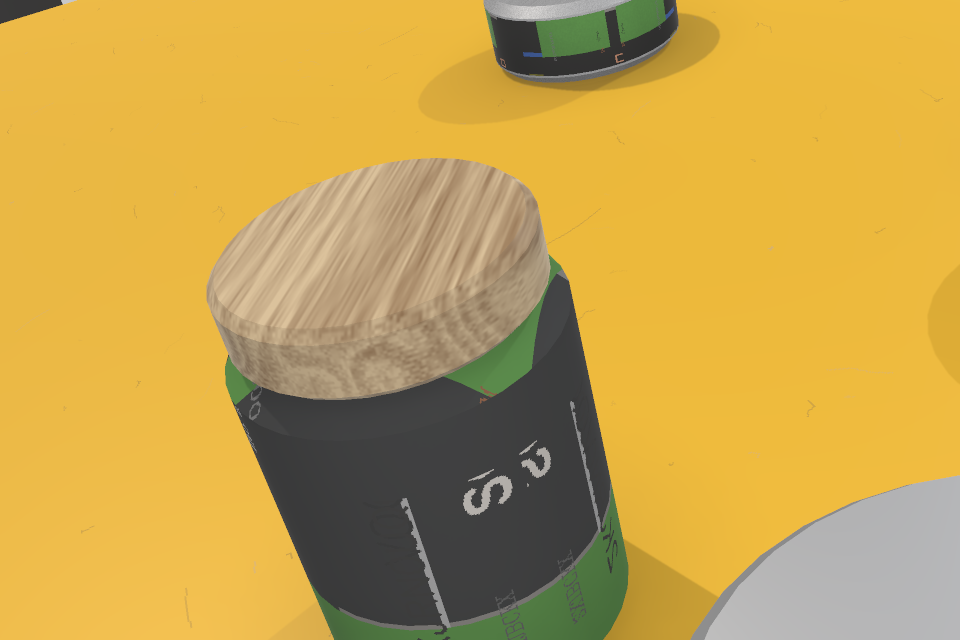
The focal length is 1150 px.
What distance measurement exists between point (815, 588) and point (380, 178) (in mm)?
140

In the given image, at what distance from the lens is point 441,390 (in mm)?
194

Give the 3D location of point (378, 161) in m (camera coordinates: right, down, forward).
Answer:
(-0.042, -0.066, 0.477)

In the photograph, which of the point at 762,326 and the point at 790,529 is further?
the point at 762,326

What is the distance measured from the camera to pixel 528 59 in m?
0.500

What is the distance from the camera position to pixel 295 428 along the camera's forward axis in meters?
0.198

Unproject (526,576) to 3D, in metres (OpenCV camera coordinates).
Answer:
(0.009, 0.048, 0.216)

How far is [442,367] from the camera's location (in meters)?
0.191

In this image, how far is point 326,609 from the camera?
0.770 feet

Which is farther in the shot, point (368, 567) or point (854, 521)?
point (368, 567)

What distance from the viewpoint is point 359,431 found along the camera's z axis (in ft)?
0.634

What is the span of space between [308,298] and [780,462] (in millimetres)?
138

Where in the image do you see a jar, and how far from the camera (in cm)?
(423, 406), 19.3 cm

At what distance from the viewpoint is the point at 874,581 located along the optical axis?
0.109m

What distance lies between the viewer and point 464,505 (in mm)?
203

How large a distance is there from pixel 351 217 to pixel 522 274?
39mm

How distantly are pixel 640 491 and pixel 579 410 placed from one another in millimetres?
73

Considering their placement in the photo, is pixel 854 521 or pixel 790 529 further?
pixel 790 529
